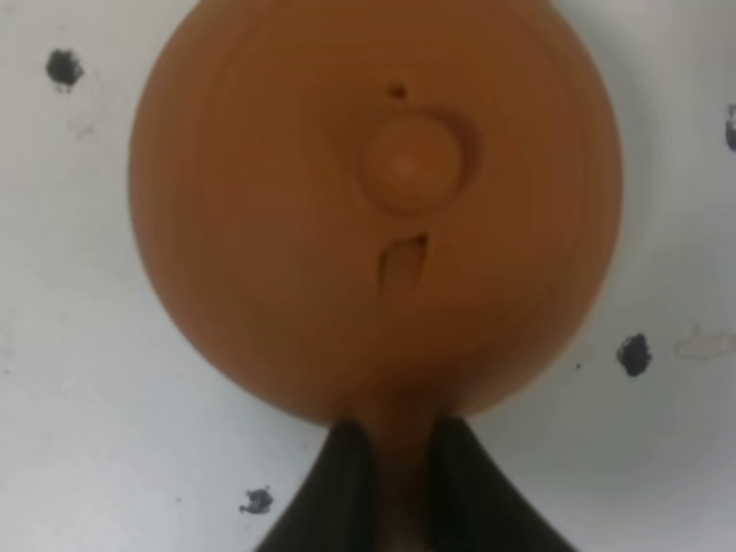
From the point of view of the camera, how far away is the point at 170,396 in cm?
17.2

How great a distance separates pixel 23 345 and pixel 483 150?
0.394 ft

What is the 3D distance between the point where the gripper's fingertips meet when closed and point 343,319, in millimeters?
37

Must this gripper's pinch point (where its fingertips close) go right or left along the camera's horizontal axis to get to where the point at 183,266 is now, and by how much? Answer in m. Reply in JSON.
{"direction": "left", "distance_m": 0.043}

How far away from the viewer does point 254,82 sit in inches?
5.88

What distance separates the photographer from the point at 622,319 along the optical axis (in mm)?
172

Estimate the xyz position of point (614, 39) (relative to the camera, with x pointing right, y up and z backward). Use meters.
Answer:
(0.061, 0.059, -0.176)

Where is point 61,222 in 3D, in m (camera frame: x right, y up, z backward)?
(-0.076, 0.014, -0.175)

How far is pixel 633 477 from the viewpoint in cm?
16.9

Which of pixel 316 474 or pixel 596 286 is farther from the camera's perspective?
pixel 596 286

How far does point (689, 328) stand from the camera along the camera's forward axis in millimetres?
171

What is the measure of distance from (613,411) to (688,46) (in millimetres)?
92

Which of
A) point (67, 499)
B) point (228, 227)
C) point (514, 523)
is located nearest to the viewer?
point (514, 523)

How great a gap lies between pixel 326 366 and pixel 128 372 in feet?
0.177

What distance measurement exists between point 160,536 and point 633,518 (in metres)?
0.113

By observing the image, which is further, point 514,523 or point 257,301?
point 257,301

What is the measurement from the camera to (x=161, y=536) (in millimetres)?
170

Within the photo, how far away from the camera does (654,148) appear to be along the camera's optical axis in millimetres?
174

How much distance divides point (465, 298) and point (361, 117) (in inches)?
1.76

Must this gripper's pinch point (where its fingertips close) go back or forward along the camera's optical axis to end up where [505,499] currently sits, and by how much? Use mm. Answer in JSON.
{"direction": "back", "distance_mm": 31}

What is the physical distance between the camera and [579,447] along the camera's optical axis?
0.557ft

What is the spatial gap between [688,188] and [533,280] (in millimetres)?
51

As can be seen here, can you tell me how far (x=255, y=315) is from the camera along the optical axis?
0.150 m

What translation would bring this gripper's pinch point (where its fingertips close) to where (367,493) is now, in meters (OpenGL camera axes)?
(-0.003, -0.001, 0.021)

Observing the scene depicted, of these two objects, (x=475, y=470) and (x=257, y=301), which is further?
(x=257, y=301)

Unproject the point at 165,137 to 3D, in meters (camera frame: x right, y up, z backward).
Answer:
(-0.045, 0.031, -0.154)

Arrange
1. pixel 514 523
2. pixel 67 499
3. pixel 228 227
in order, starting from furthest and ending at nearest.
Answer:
pixel 67 499 → pixel 228 227 → pixel 514 523
